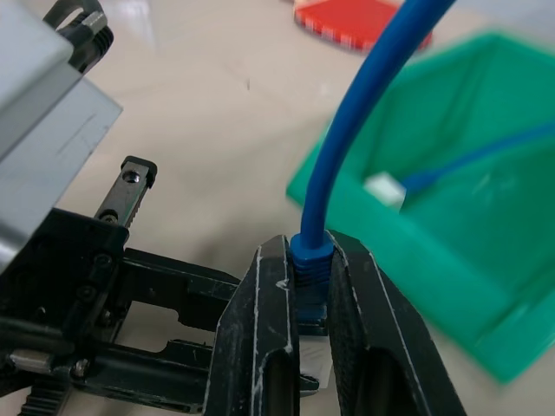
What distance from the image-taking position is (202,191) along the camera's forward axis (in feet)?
0.634

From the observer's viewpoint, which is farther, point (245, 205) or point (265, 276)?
point (245, 205)

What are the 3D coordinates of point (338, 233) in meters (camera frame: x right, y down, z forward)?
(0.017, 0.007, 0.087)

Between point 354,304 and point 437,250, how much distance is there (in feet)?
0.249

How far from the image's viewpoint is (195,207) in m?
0.185

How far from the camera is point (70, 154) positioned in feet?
0.220

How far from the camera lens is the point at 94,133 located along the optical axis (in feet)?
0.233

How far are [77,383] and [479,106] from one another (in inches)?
10.32

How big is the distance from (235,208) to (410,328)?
0.441 feet

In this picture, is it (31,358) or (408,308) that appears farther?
(31,358)

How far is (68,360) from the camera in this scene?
0.321 feet

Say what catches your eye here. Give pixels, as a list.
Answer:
- blue cable (342, 147)

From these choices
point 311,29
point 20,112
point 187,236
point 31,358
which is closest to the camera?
point 20,112

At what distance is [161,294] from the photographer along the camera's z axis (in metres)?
0.121

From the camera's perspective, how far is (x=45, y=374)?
102mm

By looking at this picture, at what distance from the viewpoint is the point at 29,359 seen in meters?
0.092

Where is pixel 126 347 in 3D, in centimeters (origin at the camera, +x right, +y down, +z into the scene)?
(-4.6, 4.5, 10.8)

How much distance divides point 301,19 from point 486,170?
0.263 metres
